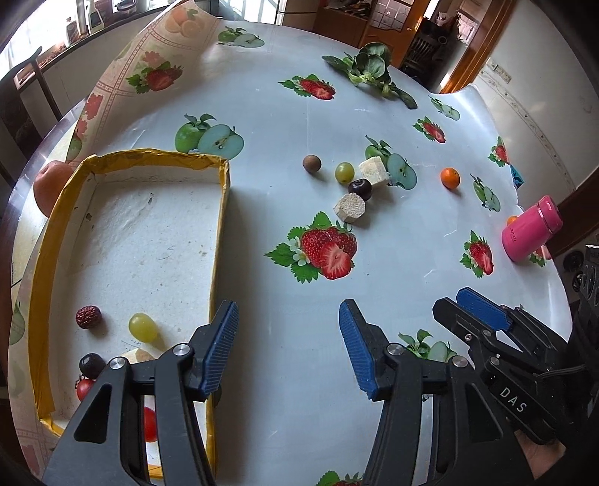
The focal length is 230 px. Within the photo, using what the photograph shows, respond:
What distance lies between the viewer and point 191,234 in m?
0.208

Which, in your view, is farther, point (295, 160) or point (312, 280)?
point (295, 160)

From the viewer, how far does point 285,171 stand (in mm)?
258

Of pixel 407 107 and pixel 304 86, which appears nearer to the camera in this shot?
pixel 304 86

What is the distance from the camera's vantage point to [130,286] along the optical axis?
0.177m

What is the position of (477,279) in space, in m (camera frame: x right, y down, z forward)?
(0.262, 0.046, 0.239)

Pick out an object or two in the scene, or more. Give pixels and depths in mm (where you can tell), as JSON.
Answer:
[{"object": "counter", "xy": [262, 209], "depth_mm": 236}, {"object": "green grape", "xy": [142, 327], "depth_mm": 149}, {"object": "red date", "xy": [88, 317]}]

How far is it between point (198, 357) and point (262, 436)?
0.139 metres

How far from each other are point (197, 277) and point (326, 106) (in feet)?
0.956

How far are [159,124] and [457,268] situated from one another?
1.451 ft

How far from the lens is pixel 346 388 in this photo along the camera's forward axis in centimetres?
17.1

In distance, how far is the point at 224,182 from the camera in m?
0.194

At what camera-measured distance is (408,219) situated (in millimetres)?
265

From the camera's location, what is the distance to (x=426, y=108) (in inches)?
15.06

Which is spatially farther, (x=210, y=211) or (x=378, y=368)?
(x=210, y=211)

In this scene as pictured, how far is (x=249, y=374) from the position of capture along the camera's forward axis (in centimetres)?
16.9

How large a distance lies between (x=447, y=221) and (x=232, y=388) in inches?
13.31

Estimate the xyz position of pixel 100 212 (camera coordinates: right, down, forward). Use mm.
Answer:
(-214, -38, 195)
